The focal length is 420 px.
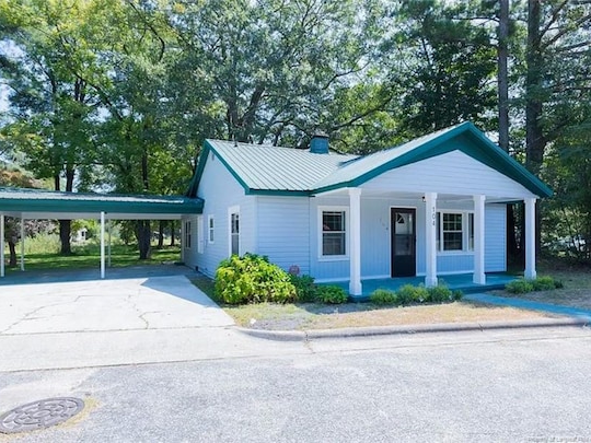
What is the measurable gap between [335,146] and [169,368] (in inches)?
882

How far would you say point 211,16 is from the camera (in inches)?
853

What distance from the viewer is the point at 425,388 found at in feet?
14.4

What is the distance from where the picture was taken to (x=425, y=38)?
2014 centimetres

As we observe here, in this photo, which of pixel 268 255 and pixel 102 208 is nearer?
pixel 268 255

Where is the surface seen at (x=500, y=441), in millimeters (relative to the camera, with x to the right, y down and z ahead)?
(1621, 1739, 3290)

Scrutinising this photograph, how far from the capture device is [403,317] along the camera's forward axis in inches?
289

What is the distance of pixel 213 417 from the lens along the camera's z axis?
3.75 metres

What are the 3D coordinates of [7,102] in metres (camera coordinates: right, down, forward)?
(-17.81, -7.37, 25.62)

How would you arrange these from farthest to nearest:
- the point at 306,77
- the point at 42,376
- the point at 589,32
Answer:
the point at 306,77
the point at 589,32
the point at 42,376

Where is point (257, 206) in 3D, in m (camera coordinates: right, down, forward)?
(-0.96, -0.39, 10.54)

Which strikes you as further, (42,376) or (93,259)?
(93,259)

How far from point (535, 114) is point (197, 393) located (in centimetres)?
1962

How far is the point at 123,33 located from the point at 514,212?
24358 mm

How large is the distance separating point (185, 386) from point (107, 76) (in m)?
25.5

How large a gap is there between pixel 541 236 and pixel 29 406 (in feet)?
67.9

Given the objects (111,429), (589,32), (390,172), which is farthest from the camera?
(589,32)

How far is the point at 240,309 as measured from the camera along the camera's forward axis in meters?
8.33

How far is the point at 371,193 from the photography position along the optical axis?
37.7 feet

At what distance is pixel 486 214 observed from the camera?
558 inches

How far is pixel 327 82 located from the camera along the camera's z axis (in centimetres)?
2405

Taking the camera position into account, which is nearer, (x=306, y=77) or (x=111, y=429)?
(x=111, y=429)

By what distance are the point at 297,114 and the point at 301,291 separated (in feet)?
53.5
